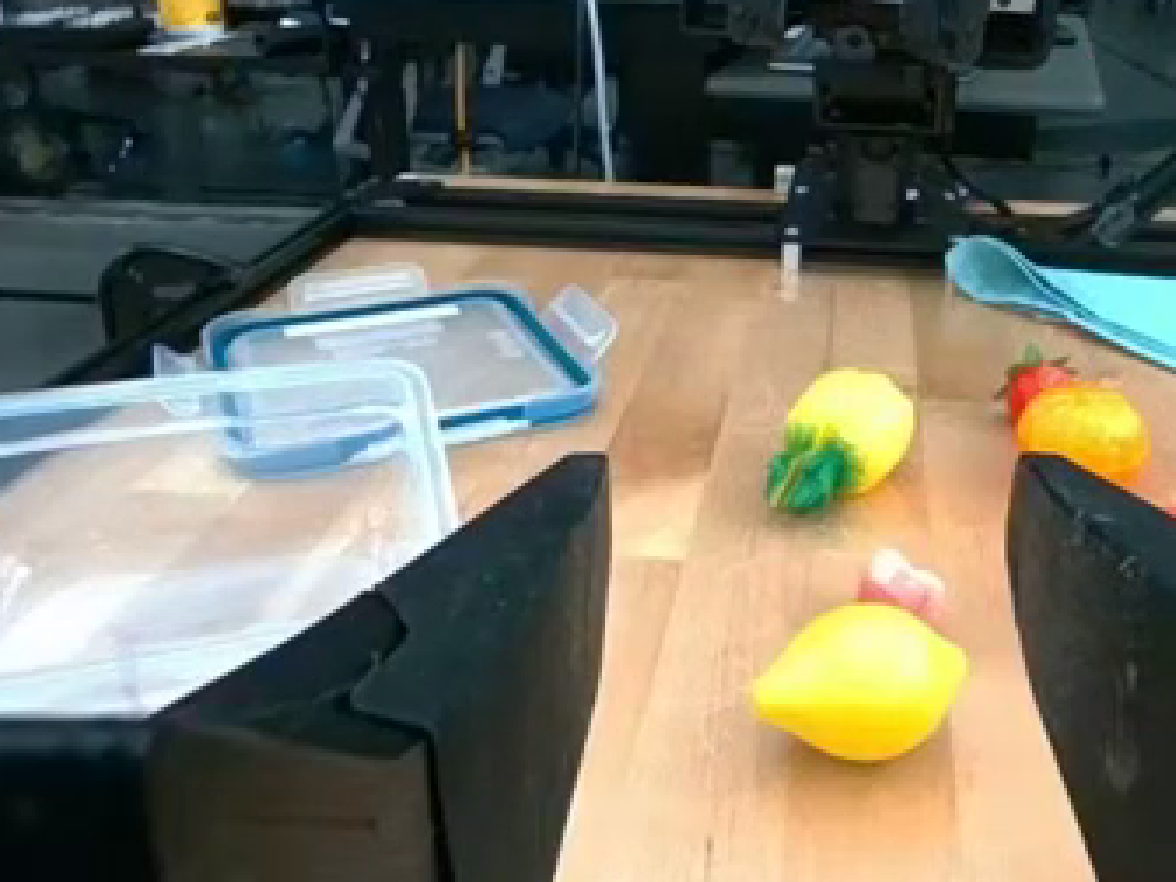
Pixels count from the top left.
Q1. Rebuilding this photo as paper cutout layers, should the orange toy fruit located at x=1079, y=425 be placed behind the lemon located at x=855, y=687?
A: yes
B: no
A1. A

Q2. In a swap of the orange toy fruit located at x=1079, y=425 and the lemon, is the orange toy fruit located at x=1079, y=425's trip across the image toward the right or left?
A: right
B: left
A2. B

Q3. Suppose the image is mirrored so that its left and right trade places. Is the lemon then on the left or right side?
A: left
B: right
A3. A

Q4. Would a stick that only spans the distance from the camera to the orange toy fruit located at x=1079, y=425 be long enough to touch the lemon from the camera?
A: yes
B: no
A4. A

